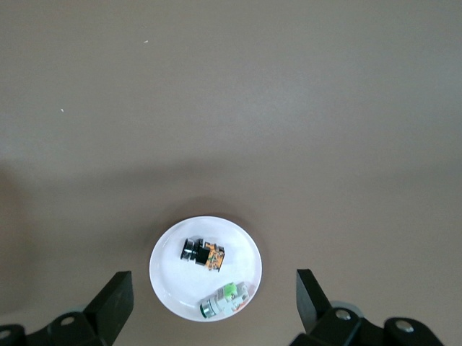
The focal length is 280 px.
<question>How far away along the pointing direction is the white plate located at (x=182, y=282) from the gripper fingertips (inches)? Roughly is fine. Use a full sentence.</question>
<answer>The axial distance from the jaws to the white plate is 12in.</answer>
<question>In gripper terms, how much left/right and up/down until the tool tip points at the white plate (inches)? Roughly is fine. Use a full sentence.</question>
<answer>You point straight at the white plate after moving 3in left and 6in down.</answer>
